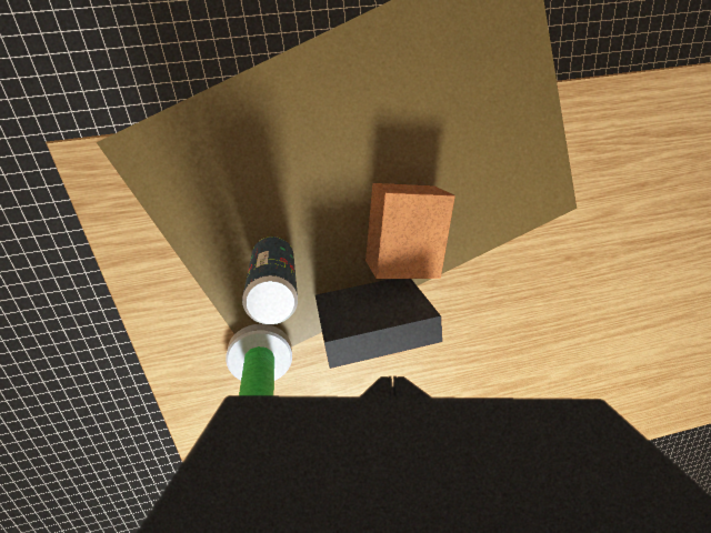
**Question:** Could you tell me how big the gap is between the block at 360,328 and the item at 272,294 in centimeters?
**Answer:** 6

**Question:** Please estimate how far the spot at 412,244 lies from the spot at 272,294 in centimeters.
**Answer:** 18

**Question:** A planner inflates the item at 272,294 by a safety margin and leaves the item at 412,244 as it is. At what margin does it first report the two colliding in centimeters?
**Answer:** 10

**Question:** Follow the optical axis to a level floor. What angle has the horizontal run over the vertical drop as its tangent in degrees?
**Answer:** 25

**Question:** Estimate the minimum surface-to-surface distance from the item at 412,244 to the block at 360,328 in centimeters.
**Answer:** 2

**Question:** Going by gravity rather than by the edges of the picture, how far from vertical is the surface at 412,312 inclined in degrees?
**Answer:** 0

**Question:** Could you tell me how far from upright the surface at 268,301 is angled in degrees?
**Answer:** 90

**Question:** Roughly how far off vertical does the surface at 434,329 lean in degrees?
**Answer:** 90

